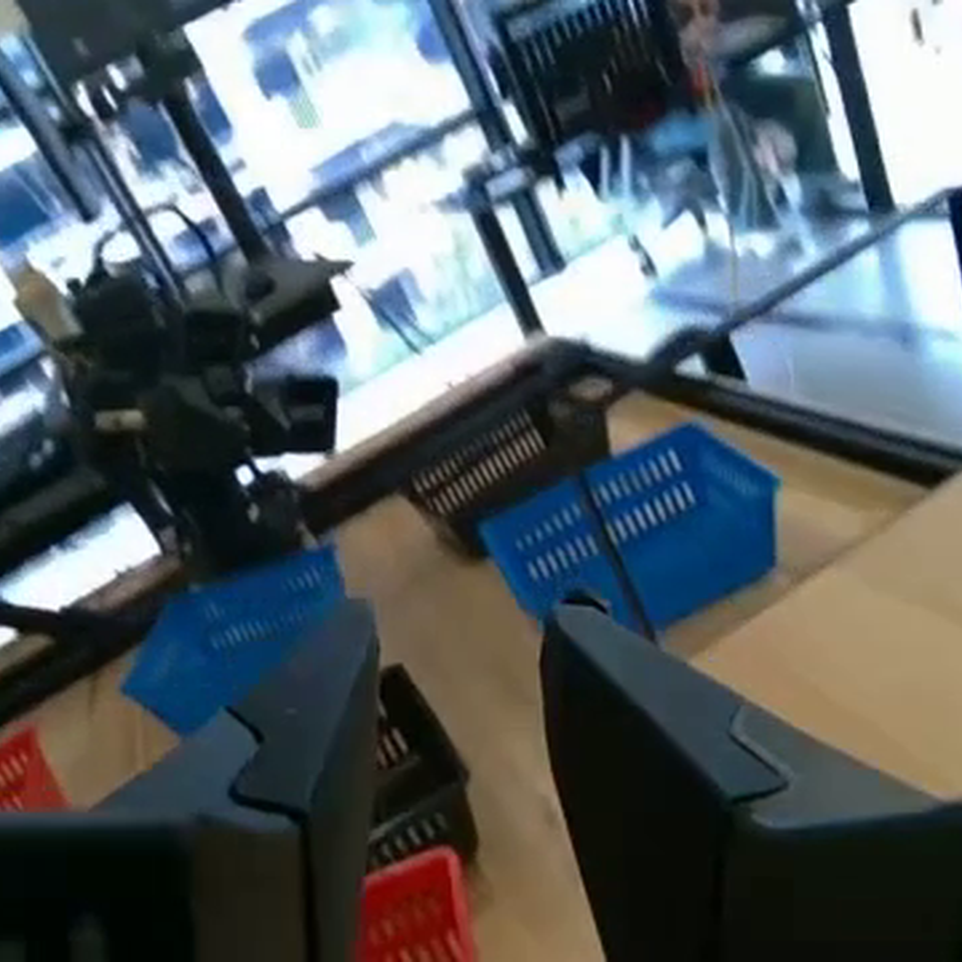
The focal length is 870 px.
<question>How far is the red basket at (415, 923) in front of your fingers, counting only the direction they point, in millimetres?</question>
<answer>Approximately 168 mm.</answer>
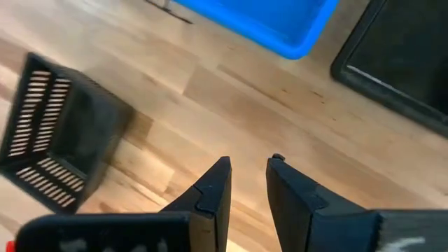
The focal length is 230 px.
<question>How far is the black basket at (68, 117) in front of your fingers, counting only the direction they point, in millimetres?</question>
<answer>Approximately 178 mm.</answer>
